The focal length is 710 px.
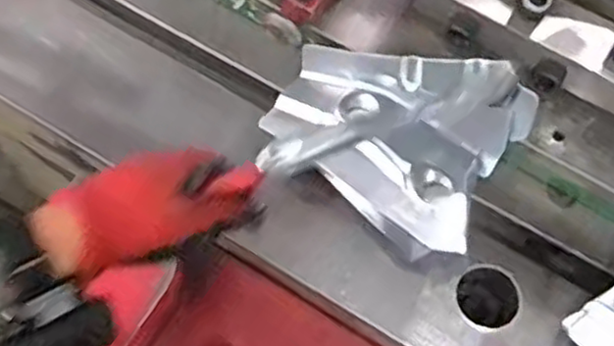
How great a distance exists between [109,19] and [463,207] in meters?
0.368

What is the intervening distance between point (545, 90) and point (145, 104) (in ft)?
1.157

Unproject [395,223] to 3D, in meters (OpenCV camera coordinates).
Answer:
(0.066, 0.038, 0.536)

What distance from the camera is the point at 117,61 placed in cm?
65.9

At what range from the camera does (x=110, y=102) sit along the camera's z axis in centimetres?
64.4

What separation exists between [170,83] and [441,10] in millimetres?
258

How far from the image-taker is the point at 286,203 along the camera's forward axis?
62.8cm

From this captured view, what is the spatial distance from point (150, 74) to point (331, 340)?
296mm

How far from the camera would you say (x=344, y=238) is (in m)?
0.614

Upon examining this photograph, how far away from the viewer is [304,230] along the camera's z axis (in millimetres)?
624

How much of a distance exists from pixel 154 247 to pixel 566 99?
1.178 feet

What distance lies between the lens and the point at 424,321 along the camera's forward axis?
57.7 centimetres

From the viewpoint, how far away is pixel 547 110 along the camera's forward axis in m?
0.583

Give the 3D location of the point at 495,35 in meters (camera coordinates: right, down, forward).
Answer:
(0.156, -0.114, 0.592)

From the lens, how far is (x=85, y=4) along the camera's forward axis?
2.136 ft

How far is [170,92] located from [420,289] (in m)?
0.292

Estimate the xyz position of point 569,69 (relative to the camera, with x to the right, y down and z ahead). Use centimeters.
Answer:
(20.7, -8.2, 56.7)

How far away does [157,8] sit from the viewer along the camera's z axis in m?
0.673
